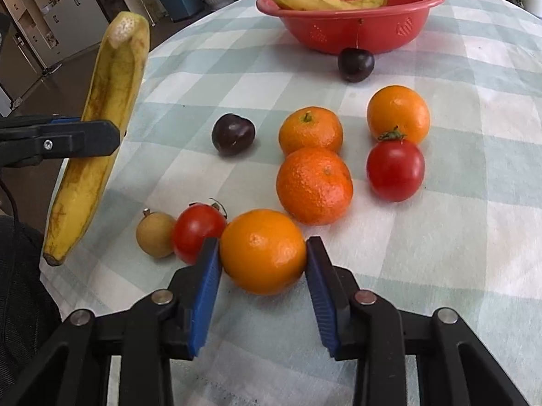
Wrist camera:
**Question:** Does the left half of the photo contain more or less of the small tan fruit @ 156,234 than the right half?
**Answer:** More.

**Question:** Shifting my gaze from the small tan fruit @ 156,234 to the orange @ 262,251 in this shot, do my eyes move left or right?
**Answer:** Right.

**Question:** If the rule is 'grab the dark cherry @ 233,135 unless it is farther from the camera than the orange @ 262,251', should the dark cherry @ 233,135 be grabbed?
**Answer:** No.

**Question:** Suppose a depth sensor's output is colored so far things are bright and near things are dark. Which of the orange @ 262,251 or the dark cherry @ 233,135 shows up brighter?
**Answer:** The dark cherry.

